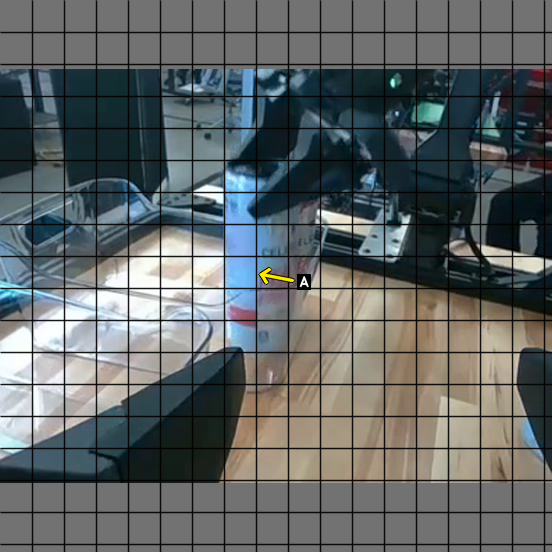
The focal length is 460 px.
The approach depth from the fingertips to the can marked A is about 0.222 m.
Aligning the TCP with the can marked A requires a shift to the left.
